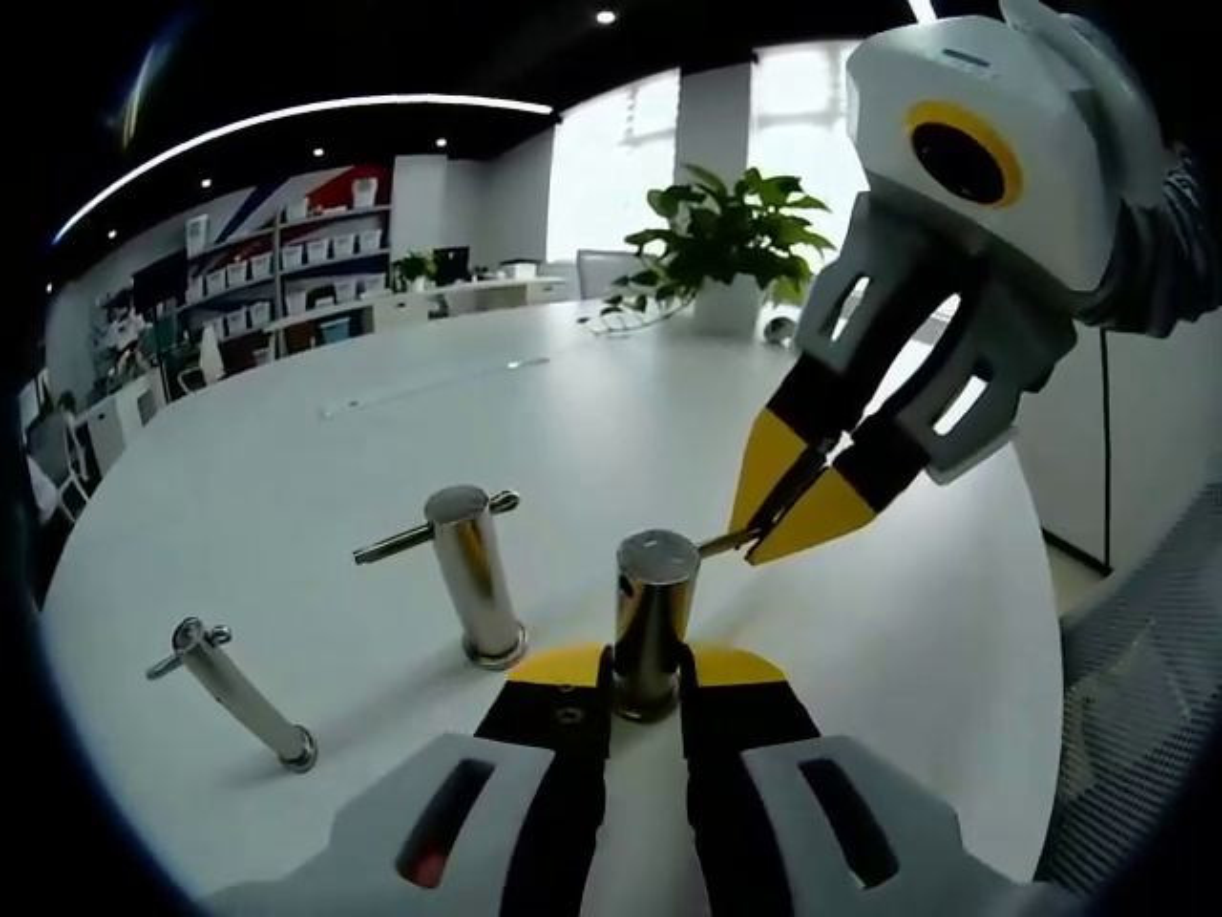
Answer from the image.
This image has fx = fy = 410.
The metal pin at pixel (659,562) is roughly 0.7 inches across.
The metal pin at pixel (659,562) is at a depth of 3.6 inches.
